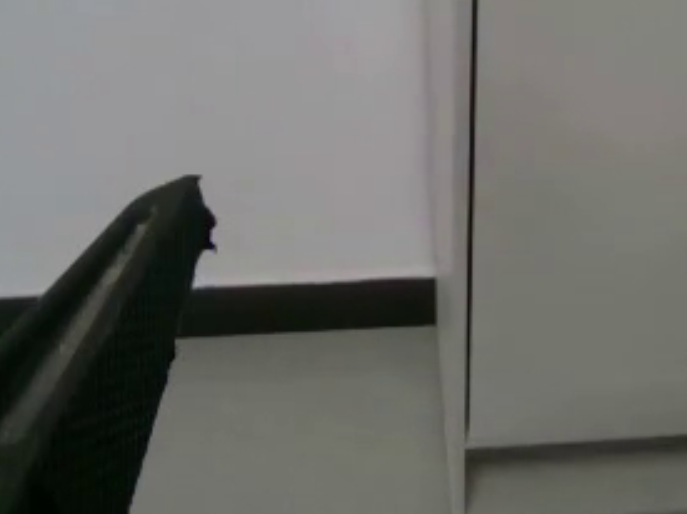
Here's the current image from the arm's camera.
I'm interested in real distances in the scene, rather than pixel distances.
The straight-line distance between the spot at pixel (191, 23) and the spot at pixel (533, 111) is 30.8cm.
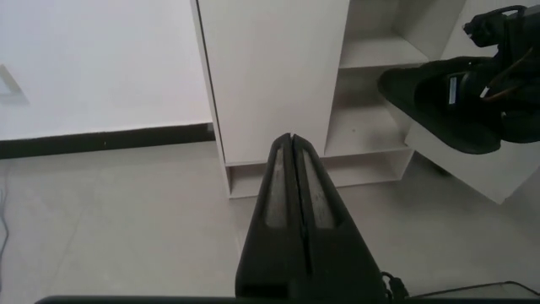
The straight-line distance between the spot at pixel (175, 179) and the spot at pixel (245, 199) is 18.1cm.
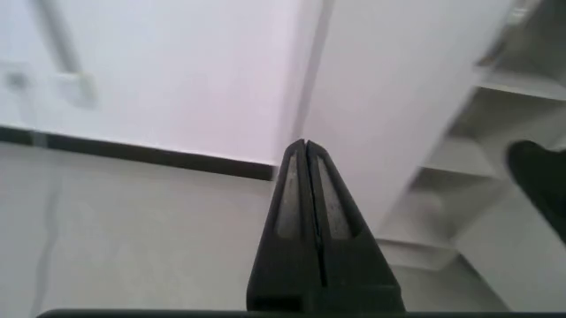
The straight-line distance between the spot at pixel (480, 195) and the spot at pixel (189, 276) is 62.7cm.
